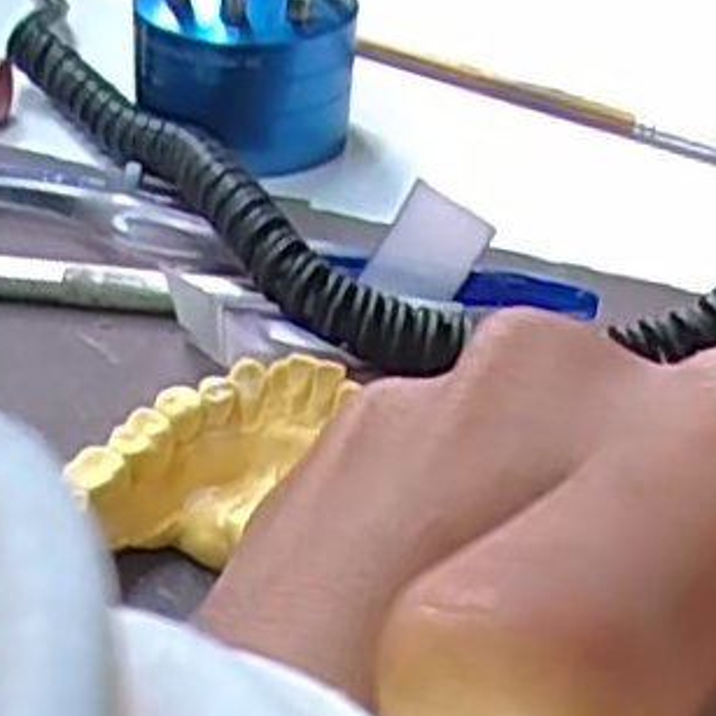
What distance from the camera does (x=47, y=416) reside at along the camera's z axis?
0.282 m

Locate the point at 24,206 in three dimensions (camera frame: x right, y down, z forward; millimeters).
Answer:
(-80, -36, 347)

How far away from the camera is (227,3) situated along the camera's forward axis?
361 millimetres

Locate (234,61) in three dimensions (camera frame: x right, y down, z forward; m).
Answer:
(-0.031, -0.073, 0.364)

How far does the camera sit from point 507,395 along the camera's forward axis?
0.138 meters

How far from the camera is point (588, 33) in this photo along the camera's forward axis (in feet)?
2.090

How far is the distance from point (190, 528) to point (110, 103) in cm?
17.2

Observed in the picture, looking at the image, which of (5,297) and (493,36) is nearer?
(5,297)

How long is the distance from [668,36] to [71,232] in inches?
15.02

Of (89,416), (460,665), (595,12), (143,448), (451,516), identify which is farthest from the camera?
(595,12)

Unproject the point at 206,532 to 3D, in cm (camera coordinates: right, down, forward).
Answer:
(-2.6, 3.0, 24.3)

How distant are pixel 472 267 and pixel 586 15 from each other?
333 millimetres

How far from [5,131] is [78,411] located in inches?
5.66

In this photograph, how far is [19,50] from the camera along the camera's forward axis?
41.2cm

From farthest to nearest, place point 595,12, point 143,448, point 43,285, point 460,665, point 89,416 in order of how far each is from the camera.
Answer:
point 595,12 → point 43,285 → point 89,416 → point 143,448 → point 460,665

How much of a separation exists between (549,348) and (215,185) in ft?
0.628

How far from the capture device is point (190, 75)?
37.3 cm

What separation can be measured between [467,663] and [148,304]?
0.738ft

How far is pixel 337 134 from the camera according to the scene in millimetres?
392

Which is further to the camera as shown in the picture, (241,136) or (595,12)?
(595,12)

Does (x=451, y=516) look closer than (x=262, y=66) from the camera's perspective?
Yes

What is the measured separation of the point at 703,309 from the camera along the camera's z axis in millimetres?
298

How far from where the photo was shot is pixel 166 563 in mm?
247
